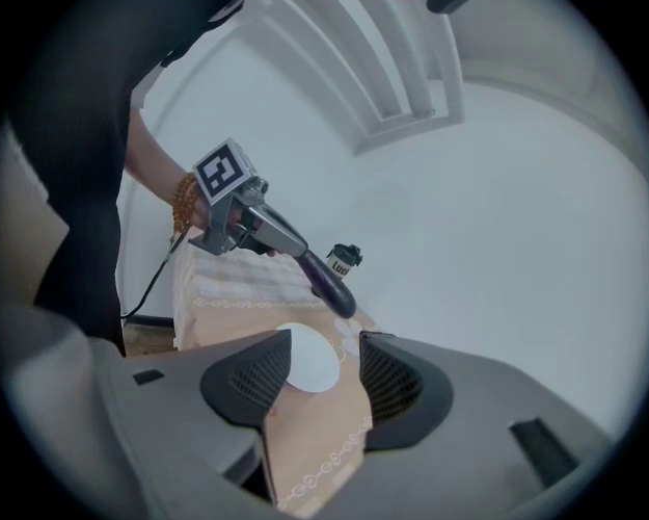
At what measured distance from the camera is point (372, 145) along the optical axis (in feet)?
2.789

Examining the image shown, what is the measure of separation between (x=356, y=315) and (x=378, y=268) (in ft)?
0.775

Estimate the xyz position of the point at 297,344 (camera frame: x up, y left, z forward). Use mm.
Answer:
(-176, 56, 301)

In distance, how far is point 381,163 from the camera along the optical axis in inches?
31.07

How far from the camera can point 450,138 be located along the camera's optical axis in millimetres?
548

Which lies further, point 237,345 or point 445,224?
point 445,224

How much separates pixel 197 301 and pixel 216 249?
11.8 cm

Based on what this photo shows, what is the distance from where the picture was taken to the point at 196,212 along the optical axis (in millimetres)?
188

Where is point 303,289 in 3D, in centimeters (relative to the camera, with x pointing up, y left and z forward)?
(-10.5, 7.4, 54.7)

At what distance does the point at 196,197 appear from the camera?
177mm

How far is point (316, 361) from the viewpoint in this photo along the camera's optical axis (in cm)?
29.1

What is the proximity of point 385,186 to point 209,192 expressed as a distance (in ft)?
2.666

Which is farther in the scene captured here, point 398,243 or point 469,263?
point 398,243

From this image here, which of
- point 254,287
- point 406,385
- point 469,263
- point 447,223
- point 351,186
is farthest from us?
point 351,186

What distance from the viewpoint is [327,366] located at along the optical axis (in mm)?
294

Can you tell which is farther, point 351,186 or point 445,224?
point 351,186

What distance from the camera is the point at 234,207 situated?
0.185 meters

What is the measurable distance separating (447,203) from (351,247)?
480 millimetres

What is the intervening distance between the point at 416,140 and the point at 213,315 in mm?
1130

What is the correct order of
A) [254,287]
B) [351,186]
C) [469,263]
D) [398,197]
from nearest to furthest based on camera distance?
[254,287], [469,263], [398,197], [351,186]

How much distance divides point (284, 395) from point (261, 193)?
12.68 inches

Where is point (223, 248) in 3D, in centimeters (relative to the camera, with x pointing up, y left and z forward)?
(1.8, 15.6, 21.8)

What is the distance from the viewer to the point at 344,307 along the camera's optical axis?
0.237 meters
